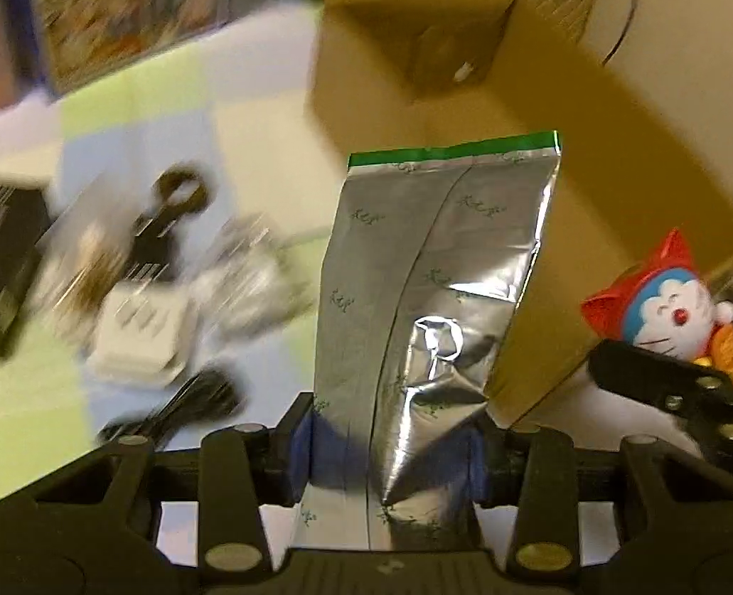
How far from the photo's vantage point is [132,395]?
1.026 feet

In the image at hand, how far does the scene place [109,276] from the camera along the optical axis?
1.061 ft

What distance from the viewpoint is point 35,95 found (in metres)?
0.432

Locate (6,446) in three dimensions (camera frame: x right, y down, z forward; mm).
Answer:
(-231, 97, 274)

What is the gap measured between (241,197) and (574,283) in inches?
11.27

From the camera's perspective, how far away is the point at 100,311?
0.314m

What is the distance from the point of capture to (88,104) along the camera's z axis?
43.8 centimetres

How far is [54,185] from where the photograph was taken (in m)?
0.384

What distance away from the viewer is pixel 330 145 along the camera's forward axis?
0.452 meters

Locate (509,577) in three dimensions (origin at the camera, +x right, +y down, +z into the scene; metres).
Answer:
(0.018, 0.035, 0.058)

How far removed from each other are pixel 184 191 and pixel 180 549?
0.265 metres

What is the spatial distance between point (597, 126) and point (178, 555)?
0.468 m

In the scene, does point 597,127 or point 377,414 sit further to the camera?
point 597,127

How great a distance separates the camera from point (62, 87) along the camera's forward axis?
0.428 m

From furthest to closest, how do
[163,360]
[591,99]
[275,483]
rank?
[591,99], [163,360], [275,483]

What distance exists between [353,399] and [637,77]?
971 mm

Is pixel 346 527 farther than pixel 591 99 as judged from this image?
No

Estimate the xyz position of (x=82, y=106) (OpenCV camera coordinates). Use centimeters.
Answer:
(-27.5, -17.9, 43.5)

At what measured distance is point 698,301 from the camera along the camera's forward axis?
159 millimetres

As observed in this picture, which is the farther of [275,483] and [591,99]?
[591,99]

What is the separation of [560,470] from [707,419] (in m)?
0.082

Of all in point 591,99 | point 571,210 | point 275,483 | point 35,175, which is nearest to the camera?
point 275,483

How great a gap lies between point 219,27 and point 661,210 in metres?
0.496
